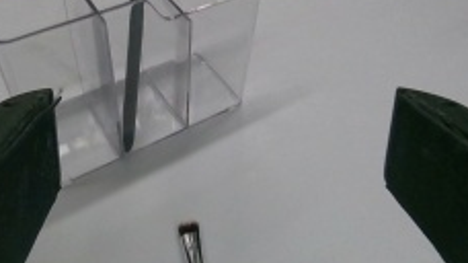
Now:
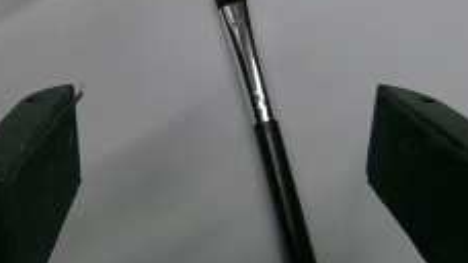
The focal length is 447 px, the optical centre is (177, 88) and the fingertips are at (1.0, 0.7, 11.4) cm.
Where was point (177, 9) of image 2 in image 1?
[151, 235]
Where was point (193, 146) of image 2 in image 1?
out of view
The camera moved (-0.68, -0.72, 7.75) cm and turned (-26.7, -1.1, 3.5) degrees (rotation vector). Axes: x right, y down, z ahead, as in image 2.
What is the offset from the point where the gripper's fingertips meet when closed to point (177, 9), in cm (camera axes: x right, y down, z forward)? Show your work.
Match in image 1: (151, 235)
Lens distortion: small
Corrected for the turn = (151, 235) rotated by (26.7, 1.1, -3.5) degrees = (163, 22)
Parallax in x = 163 − 177 = -14 px
Pixels from centre = 163 − 177 = -14 px
Depth = (focal length × move right − pixels from centre × move ahead) / parallax = (447 × (-0.68) − (-14) × 7.75) / (-14) = (-303.96 − (-108.5)) / (-14) = -195.46 / (-14) = 14.0 cm
Right of the camera = (x − centre x) × depth / focal length = (177 − 177) × 14.0 / 447 = 0.0 cm
Down from the camera = (y − centre y) × depth / focal length = (9 − 88) × 14.0 / 447 = -2.5 cm
Offset = (right, down, depth) − fingertips = (0.0, -2.5, 14.0) − (1.0, 0.7, 11.4) = (-1.0, -3.2, 2.6) cm
If I closed now, would that point be between the fingertips? no
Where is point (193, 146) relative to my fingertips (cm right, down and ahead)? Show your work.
Match in image 1: out of view, so can't triangulate
Estimated depth ≈ 13.5 cm
Right of the camera = (x − centre x) × depth / focal length = (193 − 177) × 13.5 / 447 = 0.5 cm
Down from the camera = (y − centre y) × depth / focal length = (146 − 88) × 13.5 / 447 = 1.8 cm
Offset = (right, down, depth) − fingertips = (0.5, 1.8, 13.5) − (1.0, 0.7, 11.4) = (-0.5, 1.1, 2.1) cm
If I closed now, would that point be between the fingertips? no
